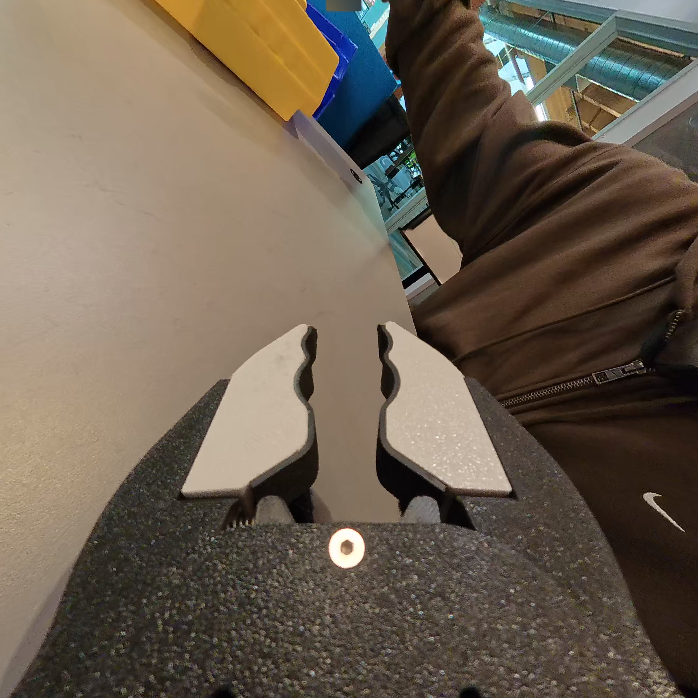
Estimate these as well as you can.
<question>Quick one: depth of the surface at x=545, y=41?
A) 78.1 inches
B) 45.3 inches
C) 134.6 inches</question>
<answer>C) 134.6 inches</answer>
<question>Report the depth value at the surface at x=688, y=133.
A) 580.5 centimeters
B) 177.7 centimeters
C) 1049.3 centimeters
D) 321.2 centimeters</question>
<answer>B) 177.7 centimeters</answer>
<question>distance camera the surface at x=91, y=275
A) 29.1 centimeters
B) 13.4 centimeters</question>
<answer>B) 13.4 centimeters</answer>
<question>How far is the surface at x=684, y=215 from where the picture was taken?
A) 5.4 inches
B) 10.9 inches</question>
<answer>B) 10.9 inches</answer>
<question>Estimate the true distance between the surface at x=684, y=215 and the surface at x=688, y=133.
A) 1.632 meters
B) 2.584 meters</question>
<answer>B) 2.584 meters</answer>
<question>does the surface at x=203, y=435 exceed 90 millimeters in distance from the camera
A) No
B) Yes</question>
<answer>A) No</answer>
